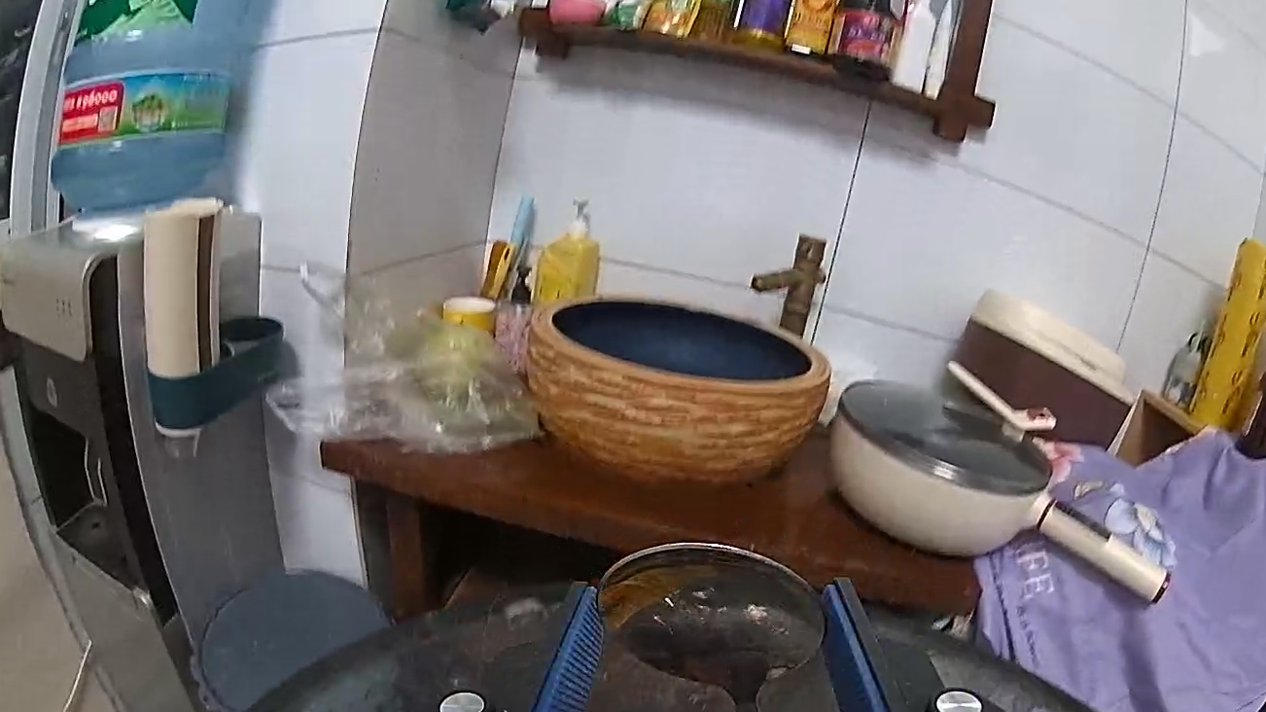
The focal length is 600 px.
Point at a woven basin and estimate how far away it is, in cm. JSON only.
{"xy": [678, 394], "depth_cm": 58.5}
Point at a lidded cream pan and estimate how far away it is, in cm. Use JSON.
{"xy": [940, 477], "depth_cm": 58.6}
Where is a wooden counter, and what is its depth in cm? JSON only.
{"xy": [561, 486], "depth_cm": 63.7}
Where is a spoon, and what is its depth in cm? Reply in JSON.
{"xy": [717, 623], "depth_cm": 11.4}
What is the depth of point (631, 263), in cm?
96.0
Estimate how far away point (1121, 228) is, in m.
0.861
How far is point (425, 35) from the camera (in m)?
0.552
